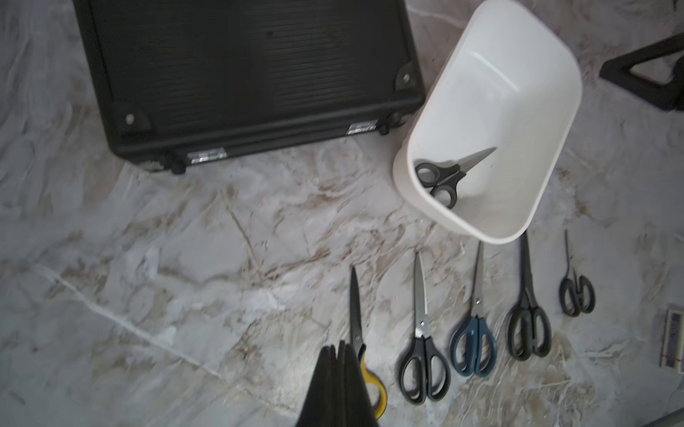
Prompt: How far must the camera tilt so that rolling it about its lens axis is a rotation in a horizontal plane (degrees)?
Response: approximately 13 degrees

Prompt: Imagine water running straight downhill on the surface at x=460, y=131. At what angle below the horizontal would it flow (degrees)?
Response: approximately 2 degrees

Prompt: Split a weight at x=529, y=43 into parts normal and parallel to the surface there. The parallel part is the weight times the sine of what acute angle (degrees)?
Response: approximately 85 degrees

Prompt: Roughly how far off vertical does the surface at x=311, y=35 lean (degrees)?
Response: approximately 87 degrees

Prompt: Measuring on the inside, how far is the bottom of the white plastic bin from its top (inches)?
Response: approximately 2.6 inches

